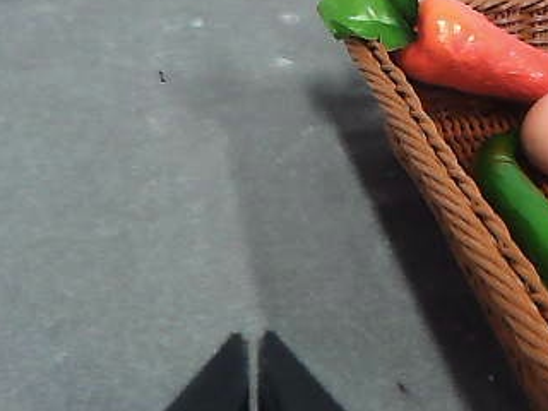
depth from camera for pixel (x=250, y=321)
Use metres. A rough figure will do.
It's roughly 0.31 metres from the lens.
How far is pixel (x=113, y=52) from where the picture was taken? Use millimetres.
514 millimetres, roughly.
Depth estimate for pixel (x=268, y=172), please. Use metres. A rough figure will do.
0.40 metres or so.
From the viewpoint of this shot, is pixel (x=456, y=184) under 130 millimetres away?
No
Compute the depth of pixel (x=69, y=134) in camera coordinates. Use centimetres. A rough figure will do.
43 centimetres, roughly.
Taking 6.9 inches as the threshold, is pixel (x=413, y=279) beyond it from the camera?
Yes
